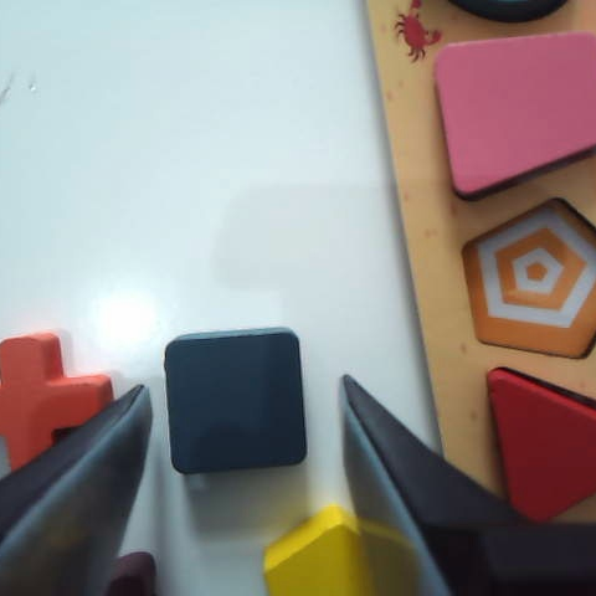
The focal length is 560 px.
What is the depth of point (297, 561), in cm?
13.6
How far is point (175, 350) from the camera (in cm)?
13.4
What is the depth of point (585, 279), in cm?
13.0
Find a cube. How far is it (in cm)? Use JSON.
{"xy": [235, 400], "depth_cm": 13.4}
